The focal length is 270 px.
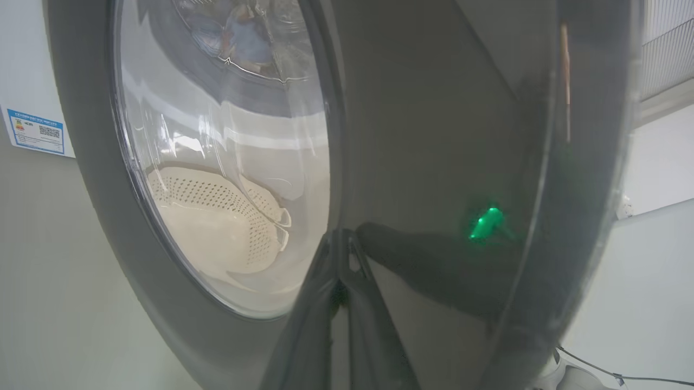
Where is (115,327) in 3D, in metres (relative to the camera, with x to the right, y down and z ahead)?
(-0.404, 0.239, 0.456)

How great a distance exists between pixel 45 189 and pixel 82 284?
0.632 ft

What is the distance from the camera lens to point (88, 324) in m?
0.434

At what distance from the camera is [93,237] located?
1.592 feet

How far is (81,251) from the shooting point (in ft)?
1.530

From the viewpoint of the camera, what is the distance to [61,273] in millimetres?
436

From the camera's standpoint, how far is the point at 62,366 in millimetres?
391

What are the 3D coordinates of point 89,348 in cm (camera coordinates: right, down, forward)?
(-42.4, 26.0, 42.2)

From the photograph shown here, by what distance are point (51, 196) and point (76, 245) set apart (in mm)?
104

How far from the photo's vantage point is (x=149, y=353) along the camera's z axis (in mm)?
472

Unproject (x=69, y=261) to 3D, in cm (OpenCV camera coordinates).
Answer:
(-48.5, 12.1, 45.0)

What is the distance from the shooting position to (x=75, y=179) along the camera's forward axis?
49.9 centimetres

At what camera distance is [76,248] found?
1.519 feet

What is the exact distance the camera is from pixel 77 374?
1.308ft
